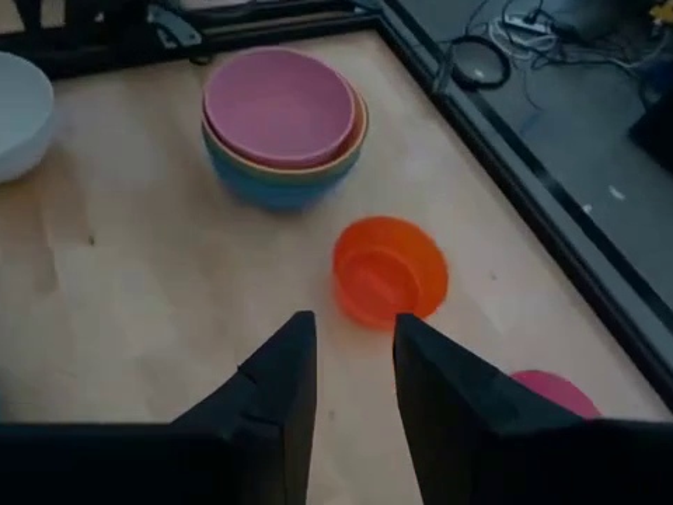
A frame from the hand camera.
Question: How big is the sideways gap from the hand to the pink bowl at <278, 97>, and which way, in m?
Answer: 0.04 m to the left

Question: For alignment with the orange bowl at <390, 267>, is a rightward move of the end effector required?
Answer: Yes

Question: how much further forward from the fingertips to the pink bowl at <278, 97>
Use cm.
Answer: 41 cm

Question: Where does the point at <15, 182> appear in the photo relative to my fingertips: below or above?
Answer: Above

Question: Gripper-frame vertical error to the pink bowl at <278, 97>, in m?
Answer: 0.04 m up

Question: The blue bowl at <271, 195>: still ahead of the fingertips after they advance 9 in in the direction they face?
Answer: Yes

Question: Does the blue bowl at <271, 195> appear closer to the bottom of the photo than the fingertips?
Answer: No

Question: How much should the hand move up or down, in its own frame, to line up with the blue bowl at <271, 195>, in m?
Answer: 0.05 m down

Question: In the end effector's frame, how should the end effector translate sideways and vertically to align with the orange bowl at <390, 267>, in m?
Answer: 0.08 m to the right / 0.13 m down

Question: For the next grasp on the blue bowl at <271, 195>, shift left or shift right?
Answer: Left

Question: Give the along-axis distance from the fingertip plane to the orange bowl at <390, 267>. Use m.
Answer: 0.36 m

